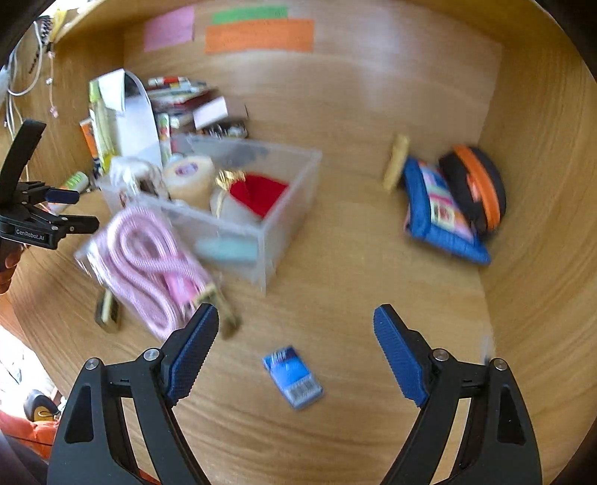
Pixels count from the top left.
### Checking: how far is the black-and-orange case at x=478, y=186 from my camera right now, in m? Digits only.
0.211

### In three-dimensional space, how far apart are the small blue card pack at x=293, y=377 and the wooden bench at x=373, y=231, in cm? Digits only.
21.2

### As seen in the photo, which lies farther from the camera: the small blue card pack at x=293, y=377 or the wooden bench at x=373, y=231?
wooden bench

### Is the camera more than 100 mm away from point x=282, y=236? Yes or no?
yes

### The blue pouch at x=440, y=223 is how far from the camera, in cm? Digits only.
23.3

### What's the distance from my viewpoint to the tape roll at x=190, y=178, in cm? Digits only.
23.0

